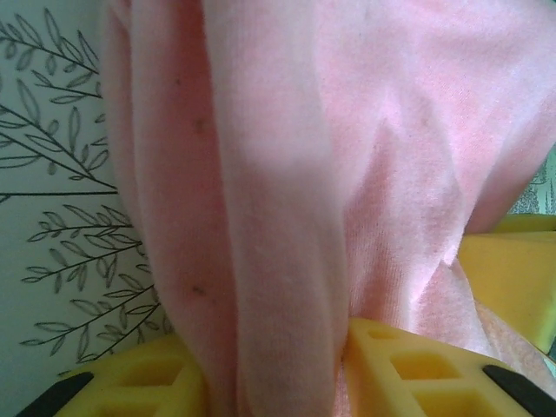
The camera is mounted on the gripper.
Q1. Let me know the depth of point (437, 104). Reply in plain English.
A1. Point (437, 104) lies at roughly 12 centimeters from the camera.

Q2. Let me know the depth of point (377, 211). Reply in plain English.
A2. Point (377, 211) lies at roughly 10 centimeters from the camera.

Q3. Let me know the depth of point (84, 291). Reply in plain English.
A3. Point (84, 291) lies at roughly 7 centimeters from the camera.

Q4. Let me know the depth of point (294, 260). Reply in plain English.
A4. Point (294, 260) lies at roughly 7 centimeters from the camera.

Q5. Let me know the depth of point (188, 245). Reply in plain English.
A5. Point (188, 245) lies at roughly 7 centimeters from the camera.

